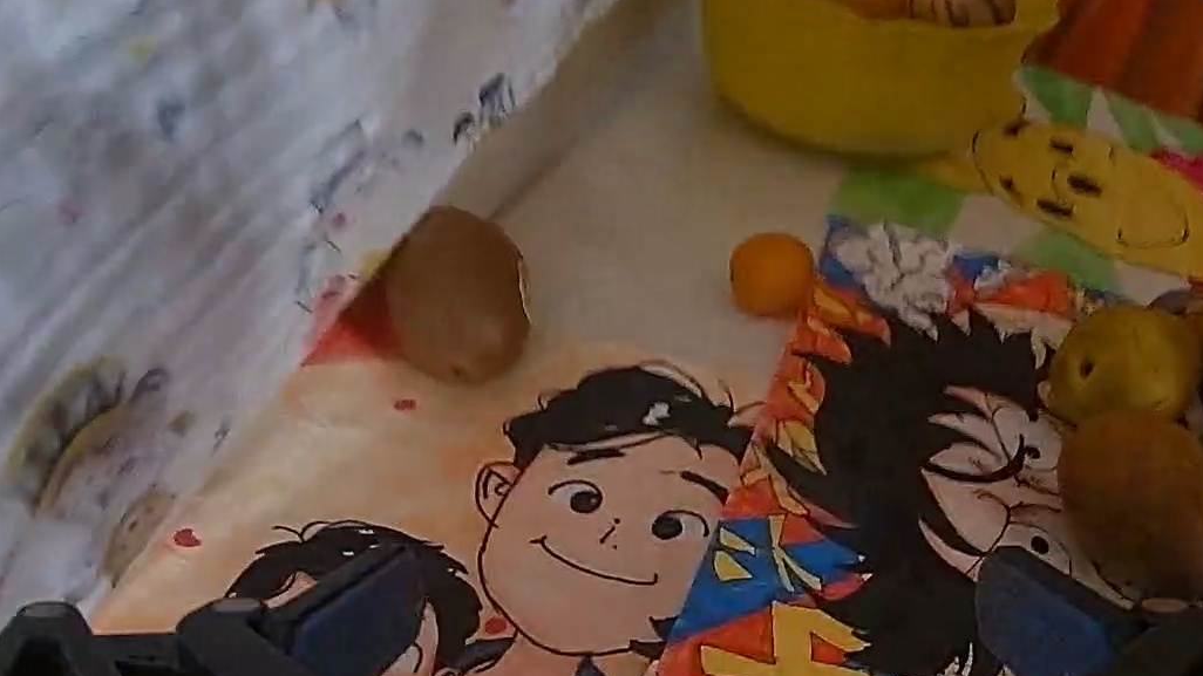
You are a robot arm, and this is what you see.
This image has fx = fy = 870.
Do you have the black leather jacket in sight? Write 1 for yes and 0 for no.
0

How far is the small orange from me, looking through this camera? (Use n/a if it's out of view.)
34.2 cm.

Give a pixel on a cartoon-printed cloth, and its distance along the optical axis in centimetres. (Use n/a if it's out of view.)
column 576, row 503, 27.5 cm

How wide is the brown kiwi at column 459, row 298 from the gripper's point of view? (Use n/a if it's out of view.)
4.9 cm.

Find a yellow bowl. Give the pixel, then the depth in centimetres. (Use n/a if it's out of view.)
column 857, row 81, 39.9 cm

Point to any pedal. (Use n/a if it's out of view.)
n/a

